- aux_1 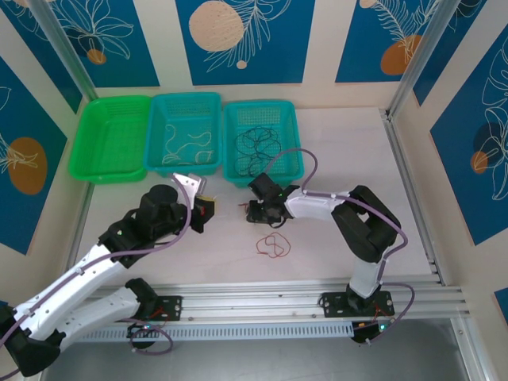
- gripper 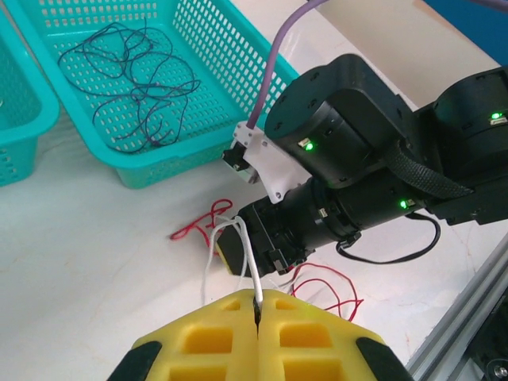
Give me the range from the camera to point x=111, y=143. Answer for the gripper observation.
Around 37.1 centimetres.
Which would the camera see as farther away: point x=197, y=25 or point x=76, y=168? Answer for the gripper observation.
Point x=197, y=25.
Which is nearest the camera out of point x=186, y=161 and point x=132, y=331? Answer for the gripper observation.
Point x=132, y=331.
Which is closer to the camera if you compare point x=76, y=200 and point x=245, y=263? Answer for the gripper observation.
Point x=245, y=263.
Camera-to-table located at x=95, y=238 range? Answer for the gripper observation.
Around 31.4 centimetres.
